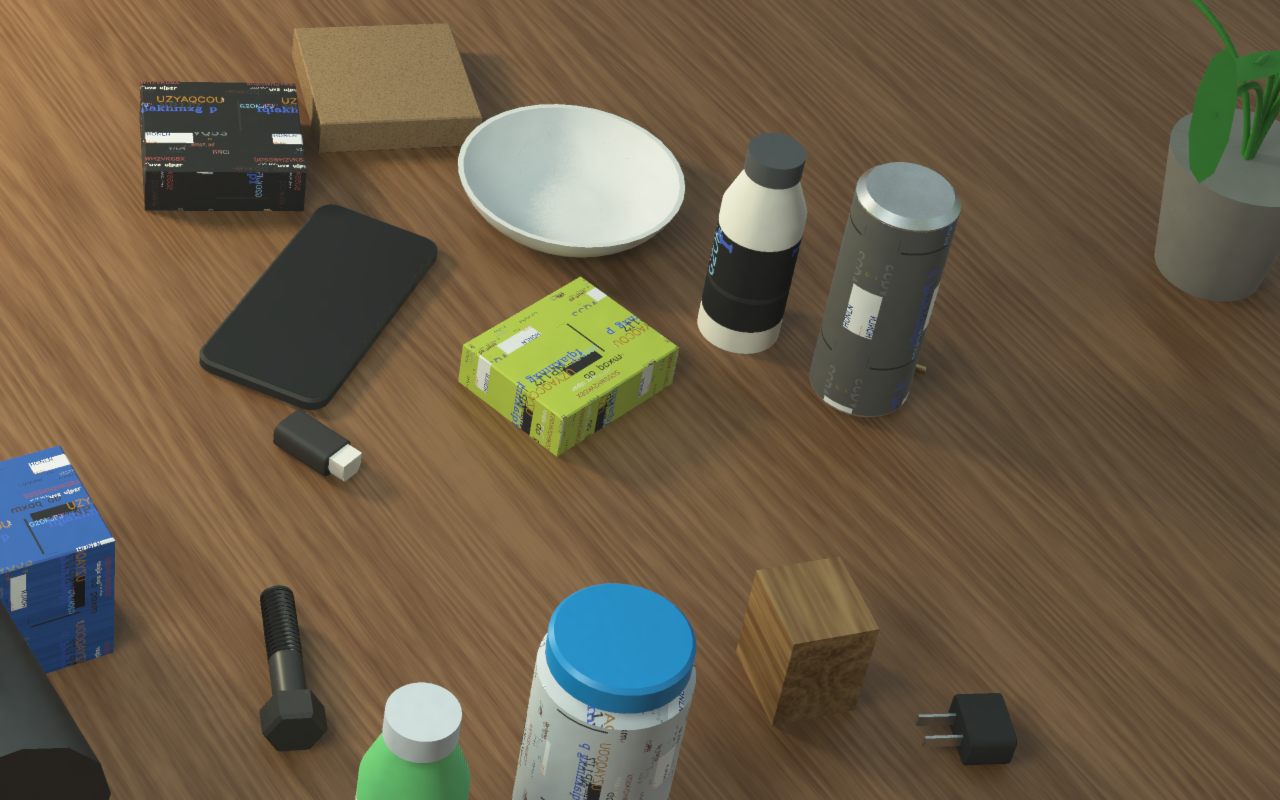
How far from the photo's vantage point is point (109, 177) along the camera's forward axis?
1.450 meters

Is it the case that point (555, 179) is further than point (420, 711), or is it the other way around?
point (555, 179)

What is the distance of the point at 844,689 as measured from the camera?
1.230m

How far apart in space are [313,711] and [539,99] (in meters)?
0.508

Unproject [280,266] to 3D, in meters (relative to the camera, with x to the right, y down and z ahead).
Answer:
(-0.189, -0.070, 1.404)

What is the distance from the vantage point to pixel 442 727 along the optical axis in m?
1.035

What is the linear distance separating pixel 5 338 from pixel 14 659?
0.436 meters

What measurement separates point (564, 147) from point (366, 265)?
0.514ft

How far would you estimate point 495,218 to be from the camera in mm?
1426

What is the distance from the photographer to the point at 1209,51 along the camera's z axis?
169.8 cm

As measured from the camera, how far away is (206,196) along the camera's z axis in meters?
1.434

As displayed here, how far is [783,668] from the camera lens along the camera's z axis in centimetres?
120.8

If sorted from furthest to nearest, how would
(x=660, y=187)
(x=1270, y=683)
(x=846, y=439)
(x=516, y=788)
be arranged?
1. (x=660, y=187)
2. (x=846, y=439)
3. (x=1270, y=683)
4. (x=516, y=788)

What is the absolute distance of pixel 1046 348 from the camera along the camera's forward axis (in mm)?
1458

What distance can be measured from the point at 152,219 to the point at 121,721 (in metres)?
0.349

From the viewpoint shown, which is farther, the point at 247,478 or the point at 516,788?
the point at 247,478

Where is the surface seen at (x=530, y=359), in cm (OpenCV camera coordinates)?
(-5.5, -2.0, 135.1)

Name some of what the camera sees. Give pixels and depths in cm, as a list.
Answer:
- can (884, 288): 133.1 cm
- bolt (291, 696): 117.0 cm
